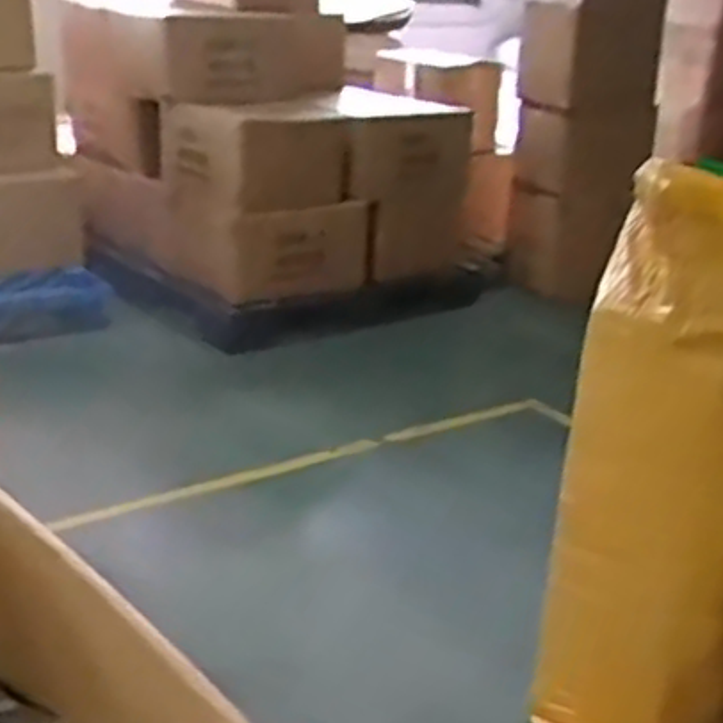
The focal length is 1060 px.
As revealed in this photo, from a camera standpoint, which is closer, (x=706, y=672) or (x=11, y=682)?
(x=11, y=682)

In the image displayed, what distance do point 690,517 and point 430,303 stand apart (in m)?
1.565

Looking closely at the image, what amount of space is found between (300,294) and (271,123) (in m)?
0.441

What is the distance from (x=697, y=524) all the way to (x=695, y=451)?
11.9cm

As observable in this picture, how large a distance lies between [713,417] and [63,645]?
33.76 inches

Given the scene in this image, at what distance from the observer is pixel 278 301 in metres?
2.793

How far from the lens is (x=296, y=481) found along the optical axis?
2155mm

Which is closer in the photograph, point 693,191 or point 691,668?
point 693,191

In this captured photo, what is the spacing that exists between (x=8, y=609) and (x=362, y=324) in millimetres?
1993

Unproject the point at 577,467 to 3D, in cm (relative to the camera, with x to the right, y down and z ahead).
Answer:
(29.5, 14.4, 142.8)

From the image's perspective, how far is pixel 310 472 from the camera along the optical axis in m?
2.149

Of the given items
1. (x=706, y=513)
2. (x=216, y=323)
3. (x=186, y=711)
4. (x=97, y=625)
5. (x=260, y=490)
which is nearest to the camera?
(x=186, y=711)

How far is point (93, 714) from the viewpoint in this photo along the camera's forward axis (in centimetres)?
93.8

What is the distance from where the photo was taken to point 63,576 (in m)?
0.891

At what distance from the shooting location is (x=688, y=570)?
146.7cm

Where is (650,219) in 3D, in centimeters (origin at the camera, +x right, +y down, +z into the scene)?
(36.0, -17.6, 131.0)

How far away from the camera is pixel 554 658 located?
1.559 metres

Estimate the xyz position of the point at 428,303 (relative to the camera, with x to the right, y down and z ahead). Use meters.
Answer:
(0.185, -0.160, 2.930)

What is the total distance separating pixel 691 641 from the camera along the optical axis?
1.494 meters

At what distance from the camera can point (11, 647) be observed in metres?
1.060

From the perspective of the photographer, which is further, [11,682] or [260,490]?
[260,490]

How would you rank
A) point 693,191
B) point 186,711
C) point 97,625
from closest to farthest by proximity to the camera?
point 186,711 < point 97,625 < point 693,191

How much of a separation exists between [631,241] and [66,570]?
0.809 m
